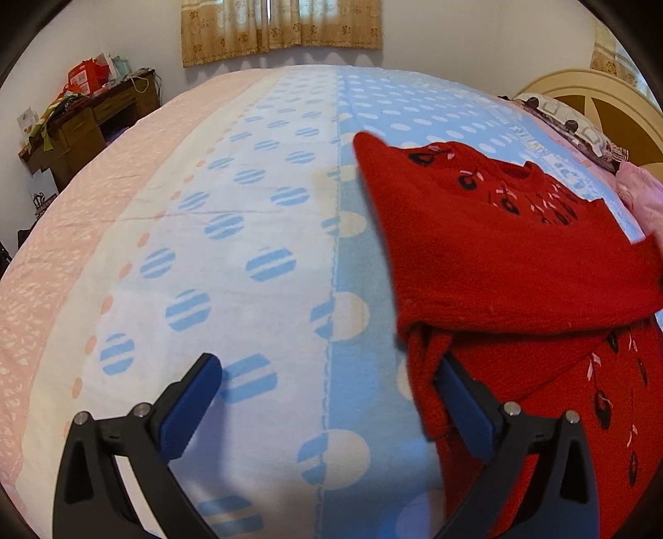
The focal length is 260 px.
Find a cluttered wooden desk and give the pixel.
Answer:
(83, 124)

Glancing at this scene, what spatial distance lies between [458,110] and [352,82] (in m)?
0.271

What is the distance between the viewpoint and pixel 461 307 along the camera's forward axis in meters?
0.100

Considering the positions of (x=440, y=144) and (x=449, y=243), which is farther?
(x=440, y=144)

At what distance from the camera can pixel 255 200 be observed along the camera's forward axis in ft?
0.629

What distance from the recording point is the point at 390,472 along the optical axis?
0.081 meters

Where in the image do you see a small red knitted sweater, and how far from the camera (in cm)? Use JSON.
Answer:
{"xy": [518, 266], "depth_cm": 11.8}

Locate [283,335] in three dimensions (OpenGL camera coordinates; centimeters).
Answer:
(-2.0, -2.6, -12.3)

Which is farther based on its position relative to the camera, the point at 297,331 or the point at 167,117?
the point at 167,117

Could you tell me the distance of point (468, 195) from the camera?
0.625 ft

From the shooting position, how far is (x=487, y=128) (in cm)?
34.3

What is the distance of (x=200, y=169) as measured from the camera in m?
0.231

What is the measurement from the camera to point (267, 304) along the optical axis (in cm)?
13.4

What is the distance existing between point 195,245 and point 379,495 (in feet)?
0.598

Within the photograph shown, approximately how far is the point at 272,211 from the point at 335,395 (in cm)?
13.7

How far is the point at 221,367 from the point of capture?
0.106m

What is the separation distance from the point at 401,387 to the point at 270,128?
0.330 m

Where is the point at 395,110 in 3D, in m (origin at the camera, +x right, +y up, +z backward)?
(0.120, 0.293, -0.346)

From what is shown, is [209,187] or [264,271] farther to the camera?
[209,187]
